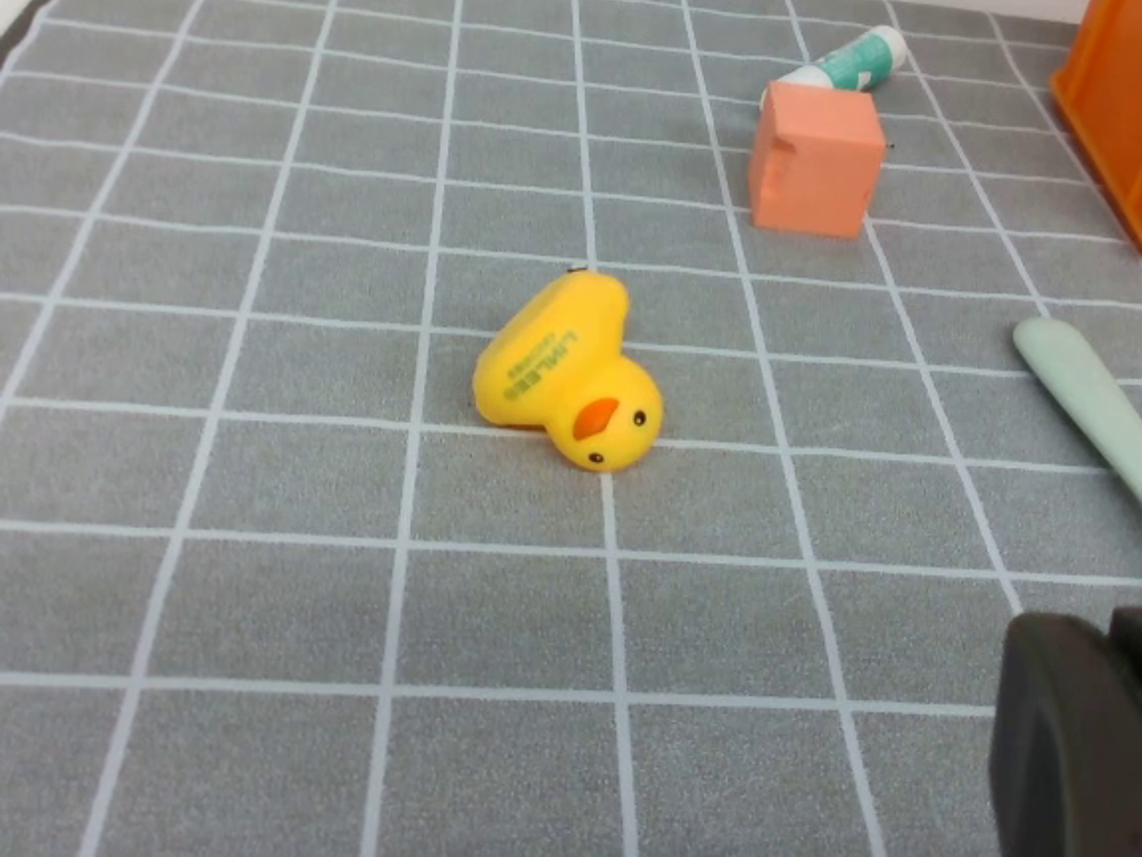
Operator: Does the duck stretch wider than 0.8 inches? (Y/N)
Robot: Y
